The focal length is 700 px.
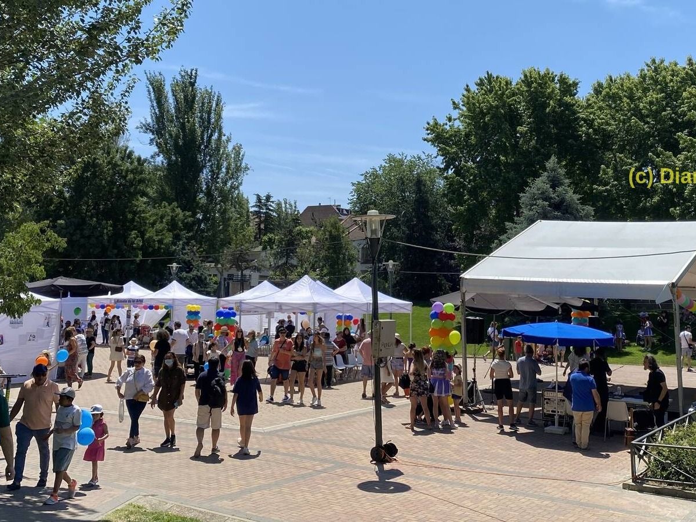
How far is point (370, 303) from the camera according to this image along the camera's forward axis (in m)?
24.5

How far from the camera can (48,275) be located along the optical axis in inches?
1898

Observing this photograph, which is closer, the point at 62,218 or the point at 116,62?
the point at 116,62

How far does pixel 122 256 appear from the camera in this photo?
1876 inches

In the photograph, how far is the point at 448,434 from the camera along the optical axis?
1339cm

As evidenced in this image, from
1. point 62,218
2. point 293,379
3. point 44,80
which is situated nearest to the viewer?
point 44,80

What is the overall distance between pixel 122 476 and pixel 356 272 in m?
48.9

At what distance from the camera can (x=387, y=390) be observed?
736 inches

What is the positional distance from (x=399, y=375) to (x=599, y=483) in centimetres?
950

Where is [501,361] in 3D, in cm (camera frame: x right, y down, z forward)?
(310, 203, 1400)

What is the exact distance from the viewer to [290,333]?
22.9m

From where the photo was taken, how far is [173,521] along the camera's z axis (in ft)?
24.9

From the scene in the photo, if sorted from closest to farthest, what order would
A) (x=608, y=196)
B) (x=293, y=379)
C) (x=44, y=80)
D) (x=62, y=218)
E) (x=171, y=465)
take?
(x=44, y=80) → (x=171, y=465) → (x=293, y=379) → (x=608, y=196) → (x=62, y=218)

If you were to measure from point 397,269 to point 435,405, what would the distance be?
4094cm

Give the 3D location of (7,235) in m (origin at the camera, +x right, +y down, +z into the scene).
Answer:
(-6.34, -0.47, 13.43)

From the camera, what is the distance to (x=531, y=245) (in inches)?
666

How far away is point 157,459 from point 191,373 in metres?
10.9

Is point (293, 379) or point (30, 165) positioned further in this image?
point (293, 379)

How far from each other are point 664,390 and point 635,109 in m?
28.3

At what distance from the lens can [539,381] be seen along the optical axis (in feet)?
64.8

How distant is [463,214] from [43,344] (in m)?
28.8

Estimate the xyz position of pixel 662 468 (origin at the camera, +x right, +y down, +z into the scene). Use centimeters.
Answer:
(429, 283, 932)

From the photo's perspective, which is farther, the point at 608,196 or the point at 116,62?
the point at 608,196
